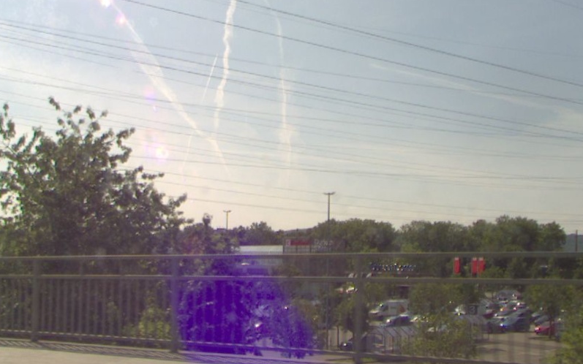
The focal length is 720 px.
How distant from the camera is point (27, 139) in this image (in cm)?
2081

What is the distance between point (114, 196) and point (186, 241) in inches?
117

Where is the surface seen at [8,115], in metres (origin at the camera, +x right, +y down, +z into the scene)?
(-8.80, -1.99, 21.49)

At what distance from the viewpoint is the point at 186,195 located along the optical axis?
2004cm

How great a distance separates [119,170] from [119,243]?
377 cm

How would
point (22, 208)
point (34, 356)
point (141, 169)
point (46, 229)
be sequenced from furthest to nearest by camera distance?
point (141, 169) > point (22, 208) > point (46, 229) > point (34, 356)

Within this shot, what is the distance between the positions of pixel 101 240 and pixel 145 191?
4.89 metres

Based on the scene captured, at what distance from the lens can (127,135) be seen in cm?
2194

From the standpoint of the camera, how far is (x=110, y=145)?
71.2 feet

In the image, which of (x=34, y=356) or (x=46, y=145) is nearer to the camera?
(x=34, y=356)

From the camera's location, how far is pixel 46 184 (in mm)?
18229

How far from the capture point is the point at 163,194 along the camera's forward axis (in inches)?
931

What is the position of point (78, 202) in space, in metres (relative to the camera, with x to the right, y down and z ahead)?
(-5.23, 0.46, 17.00)

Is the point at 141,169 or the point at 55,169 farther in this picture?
the point at 141,169

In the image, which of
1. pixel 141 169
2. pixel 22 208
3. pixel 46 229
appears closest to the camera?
pixel 46 229

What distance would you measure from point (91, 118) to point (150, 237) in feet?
13.3

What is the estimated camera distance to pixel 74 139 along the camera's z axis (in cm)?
1810

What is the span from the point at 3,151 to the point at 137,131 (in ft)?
14.6

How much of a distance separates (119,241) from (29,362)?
40.0 ft

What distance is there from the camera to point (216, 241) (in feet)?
68.7

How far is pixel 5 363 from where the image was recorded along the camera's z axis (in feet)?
26.3

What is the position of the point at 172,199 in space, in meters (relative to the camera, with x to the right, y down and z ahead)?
(-3.51, 0.49, 20.43)

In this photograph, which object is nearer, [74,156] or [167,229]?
[74,156]
